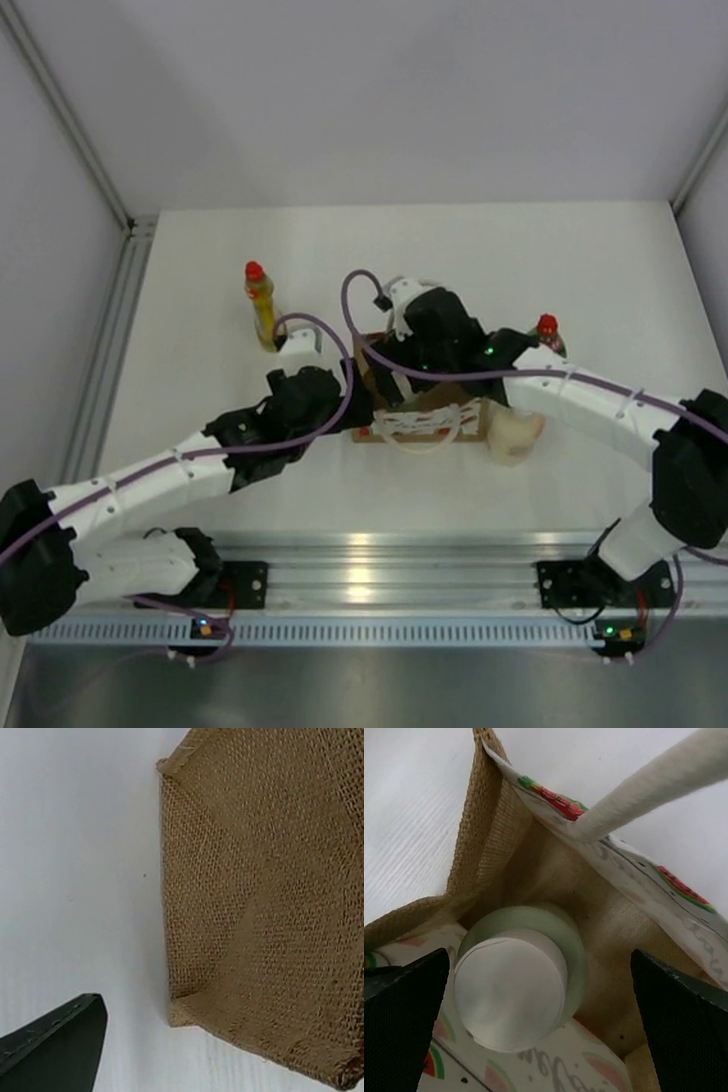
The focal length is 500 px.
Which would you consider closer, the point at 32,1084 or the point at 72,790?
the point at 32,1084

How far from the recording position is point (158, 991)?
26.0cm

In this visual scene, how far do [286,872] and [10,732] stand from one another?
0.511 ft

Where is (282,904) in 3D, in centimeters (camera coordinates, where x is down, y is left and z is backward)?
(-0.2, -3.8, -18.8)

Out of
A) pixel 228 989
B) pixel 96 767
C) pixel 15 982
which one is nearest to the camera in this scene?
pixel 228 989

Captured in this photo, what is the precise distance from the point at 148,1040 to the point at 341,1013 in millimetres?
149

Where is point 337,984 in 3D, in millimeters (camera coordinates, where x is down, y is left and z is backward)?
(20, -43, -133)

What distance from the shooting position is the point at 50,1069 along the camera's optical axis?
11.2 cm

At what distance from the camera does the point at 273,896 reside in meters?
0.20

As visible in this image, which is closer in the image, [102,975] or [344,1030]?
[344,1030]

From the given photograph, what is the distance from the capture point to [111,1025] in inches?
9.95

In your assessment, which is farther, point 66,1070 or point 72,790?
point 72,790

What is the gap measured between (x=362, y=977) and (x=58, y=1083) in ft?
0.26

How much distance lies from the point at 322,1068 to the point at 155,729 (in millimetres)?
211

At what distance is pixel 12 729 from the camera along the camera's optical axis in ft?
0.84

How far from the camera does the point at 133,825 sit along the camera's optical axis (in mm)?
267

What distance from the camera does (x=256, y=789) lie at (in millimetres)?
196

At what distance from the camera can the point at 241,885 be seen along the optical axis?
221 mm

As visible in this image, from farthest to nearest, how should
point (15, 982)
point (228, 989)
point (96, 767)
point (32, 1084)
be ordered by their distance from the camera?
point (96, 767)
point (15, 982)
point (228, 989)
point (32, 1084)

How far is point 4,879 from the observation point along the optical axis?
24.8 cm

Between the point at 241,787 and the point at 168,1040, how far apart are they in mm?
133

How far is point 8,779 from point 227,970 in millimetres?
140

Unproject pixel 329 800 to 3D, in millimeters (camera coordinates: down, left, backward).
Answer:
(-35, -47, -157)
